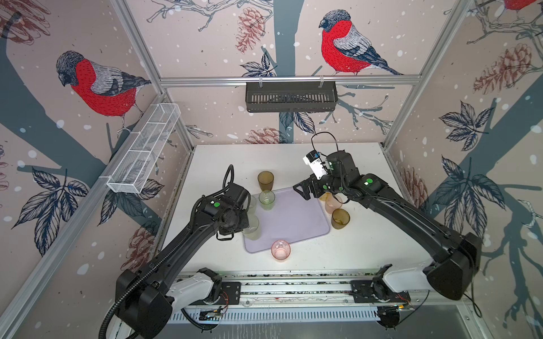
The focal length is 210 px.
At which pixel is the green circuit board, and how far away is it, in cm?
(217, 315), 70.6 cm
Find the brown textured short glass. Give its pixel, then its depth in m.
(340, 218), 0.899 m
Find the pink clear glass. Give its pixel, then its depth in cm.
(280, 250), 83.8 cm
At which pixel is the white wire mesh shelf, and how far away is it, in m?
(131, 173), 0.715 m
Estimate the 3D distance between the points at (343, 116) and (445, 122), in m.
0.447
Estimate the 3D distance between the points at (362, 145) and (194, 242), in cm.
106.0
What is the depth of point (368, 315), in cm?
70.5
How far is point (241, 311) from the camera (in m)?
0.713
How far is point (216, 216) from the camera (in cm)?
52.2
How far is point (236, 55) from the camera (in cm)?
88.1
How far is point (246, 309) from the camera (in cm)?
71.8
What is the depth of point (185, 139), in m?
1.191
